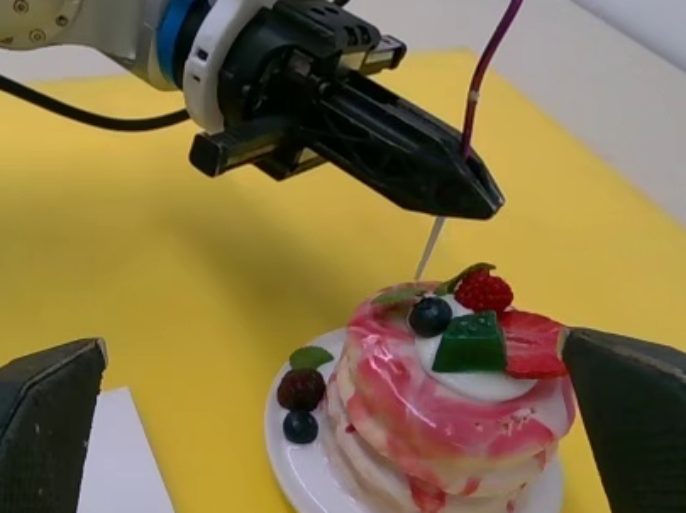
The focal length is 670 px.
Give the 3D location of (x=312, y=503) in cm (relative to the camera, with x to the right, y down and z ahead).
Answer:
(-1.1, 8.9, 23.5)

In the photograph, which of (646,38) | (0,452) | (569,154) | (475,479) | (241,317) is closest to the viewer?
(0,452)

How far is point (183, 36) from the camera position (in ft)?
0.829

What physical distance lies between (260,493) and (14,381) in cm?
19.6

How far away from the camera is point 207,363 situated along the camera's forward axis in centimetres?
29.1

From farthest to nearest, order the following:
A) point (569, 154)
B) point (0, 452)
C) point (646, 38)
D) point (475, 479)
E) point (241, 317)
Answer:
point (646, 38) > point (569, 154) > point (241, 317) > point (475, 479) > point (0, 452)

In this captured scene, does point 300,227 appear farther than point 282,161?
Yes

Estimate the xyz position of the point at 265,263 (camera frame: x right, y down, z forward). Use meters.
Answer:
(-0.042, 0.004, 0.349)

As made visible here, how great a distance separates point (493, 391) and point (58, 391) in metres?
0.151

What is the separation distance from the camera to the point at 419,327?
215 mm

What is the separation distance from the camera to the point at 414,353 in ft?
0.692

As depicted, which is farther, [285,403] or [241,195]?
[241,195]

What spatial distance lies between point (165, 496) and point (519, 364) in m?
0.134

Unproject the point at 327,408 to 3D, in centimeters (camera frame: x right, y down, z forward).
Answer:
(-0.6, 5.6, 24.1)

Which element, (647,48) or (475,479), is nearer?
(475,479)

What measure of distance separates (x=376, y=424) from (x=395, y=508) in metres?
0.032

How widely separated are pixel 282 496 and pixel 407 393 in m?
0.084

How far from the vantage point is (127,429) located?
0.252 m

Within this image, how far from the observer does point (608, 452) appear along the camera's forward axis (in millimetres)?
92

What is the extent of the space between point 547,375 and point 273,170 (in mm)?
123

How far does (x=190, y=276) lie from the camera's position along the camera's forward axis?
0.329m

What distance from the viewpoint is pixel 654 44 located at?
2.539ft

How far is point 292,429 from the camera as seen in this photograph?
245 mm
